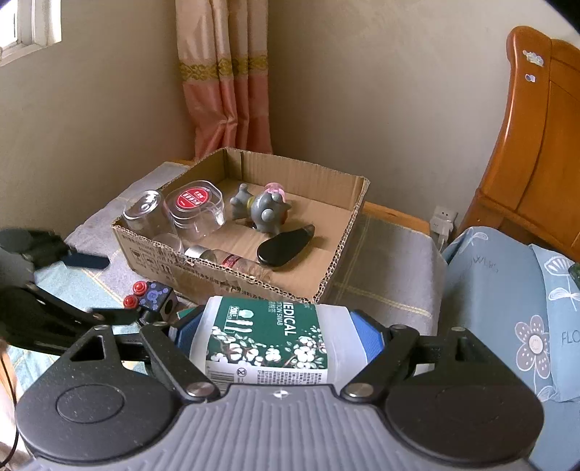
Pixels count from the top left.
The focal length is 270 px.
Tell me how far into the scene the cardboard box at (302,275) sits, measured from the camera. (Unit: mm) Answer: 309 mm
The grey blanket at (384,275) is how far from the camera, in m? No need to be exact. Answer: 0.34 m
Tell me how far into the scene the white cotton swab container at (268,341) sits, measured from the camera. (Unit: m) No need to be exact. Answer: 0.10 m
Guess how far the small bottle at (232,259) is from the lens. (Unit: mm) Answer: 271 mm
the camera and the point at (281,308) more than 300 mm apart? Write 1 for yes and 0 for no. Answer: 0
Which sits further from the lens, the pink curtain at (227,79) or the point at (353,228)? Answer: The pink curtain at (227,79)
